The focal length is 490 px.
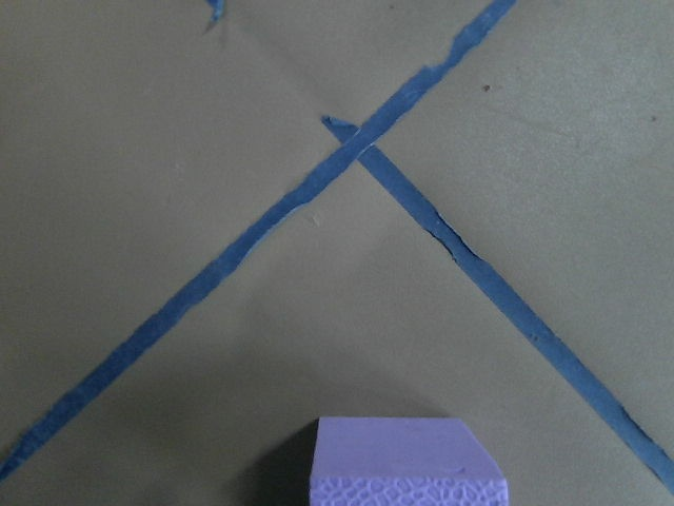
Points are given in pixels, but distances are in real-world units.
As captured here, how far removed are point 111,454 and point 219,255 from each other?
3.84 inches

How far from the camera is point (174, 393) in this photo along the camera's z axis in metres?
0.210

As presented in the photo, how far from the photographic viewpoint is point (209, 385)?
21.0cm

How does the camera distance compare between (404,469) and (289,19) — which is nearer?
(404,469)

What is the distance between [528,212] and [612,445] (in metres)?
0.106

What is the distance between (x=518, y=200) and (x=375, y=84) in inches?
3.15

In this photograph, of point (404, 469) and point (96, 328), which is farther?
point (96, 328)

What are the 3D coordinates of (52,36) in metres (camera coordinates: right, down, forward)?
(-0.127, -0.095, 0.214)

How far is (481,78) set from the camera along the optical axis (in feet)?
0.696

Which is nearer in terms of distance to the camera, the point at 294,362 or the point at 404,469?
the point at 404,469

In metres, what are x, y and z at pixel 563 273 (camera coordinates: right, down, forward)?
(0.097, 0.010, 0.209)

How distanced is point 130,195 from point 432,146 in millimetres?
133

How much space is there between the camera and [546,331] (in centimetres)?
20.9

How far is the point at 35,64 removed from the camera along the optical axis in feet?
0.703

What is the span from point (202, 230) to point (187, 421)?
0.270ft

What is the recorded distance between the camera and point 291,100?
0.698 ft

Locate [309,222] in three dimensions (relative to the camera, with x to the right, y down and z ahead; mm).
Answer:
(-13, -12, 211)

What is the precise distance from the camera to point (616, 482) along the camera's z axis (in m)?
0.208

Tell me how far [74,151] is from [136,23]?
0.205 ft

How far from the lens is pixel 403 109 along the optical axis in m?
0.212

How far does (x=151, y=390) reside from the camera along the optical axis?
21.0cm
